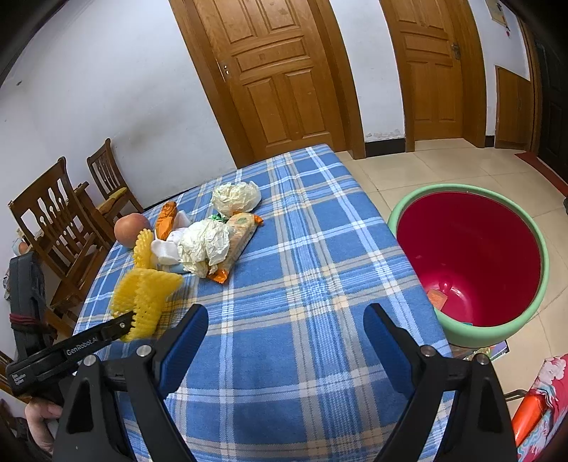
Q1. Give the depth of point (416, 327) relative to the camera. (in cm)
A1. 13.8 cm.

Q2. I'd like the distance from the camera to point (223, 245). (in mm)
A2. 210 mm.

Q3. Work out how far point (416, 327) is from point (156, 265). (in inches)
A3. 11.3 in.

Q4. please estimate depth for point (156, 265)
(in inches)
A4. 9.6 in.

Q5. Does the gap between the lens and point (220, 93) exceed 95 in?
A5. No.

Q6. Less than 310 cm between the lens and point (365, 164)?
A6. Yes.

